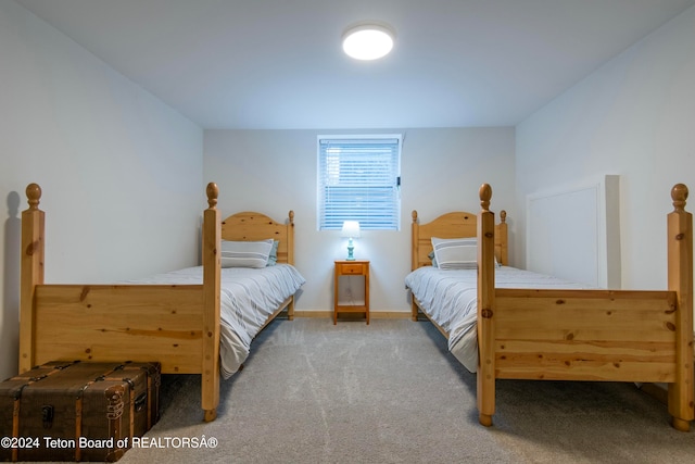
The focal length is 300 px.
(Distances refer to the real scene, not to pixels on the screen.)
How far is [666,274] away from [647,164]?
0.65m

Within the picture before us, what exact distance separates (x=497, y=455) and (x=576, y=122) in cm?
246

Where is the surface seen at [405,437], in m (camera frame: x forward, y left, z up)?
(1.36, -0.26, -0.92)

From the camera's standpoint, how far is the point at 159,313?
149 cm

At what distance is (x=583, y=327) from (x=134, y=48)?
2.96 m

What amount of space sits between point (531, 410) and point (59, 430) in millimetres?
2146

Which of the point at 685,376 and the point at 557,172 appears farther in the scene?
the point at 557,172

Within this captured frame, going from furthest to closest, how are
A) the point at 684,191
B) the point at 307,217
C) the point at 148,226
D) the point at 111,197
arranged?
the point at 307,217, the point at 148,226, the point at 111,197, the point at 684,191

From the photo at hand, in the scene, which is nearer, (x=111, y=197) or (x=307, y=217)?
(x=111, y=197)

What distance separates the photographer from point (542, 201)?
281 cm

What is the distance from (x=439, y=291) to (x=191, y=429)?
167 cm

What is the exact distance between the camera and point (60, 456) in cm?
122

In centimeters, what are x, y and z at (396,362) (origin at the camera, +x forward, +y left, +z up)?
(218, -35, -93)

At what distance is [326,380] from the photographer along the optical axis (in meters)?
1.89

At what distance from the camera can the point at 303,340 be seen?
104 inches

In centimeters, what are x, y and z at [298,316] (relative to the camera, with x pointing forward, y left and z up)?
(338, 55, -94)

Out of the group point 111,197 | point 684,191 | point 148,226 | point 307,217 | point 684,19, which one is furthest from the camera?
point 307,217

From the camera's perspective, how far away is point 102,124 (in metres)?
2.08

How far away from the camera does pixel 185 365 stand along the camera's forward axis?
1482 mm

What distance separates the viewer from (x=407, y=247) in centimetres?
339

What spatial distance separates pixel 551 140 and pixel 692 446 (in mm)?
2281

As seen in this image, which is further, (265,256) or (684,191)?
(265,256)

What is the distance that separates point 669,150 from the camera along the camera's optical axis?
1697mm
